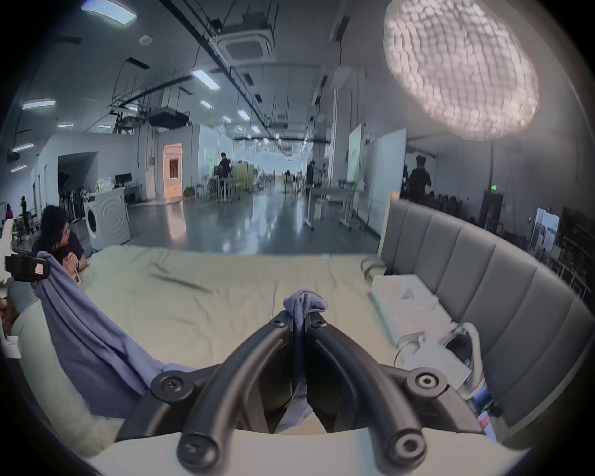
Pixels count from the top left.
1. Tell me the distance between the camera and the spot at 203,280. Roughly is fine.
roughly 67 cm
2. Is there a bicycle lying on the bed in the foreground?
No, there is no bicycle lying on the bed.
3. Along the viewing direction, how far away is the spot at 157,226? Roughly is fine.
roughly 286 cm
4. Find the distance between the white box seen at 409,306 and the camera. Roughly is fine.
roughly 46 cm
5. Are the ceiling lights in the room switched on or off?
Switched on
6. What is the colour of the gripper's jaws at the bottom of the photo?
The gripper's jaws are black.
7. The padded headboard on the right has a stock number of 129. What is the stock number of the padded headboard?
The stock number of the padded headboard is 129.
